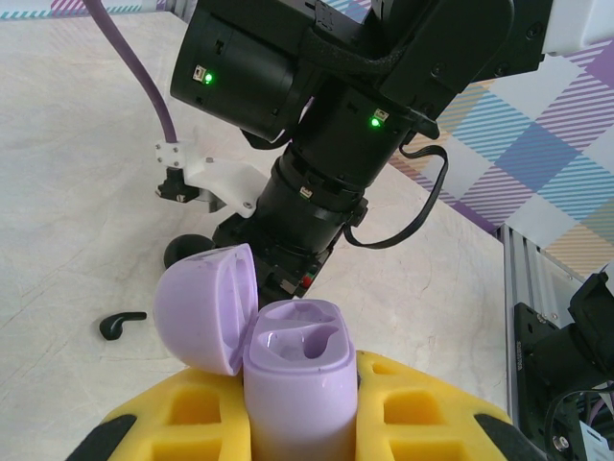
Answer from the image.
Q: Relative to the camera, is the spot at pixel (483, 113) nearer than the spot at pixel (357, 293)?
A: nope
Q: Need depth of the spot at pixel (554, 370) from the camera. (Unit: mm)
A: 402 millimetres
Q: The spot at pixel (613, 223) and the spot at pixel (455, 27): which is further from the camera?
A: the spot at pixel (613, 223)
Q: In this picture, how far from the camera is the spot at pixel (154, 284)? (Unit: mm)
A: 299 millimetres
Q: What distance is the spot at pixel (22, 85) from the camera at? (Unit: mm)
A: 382 millimetres
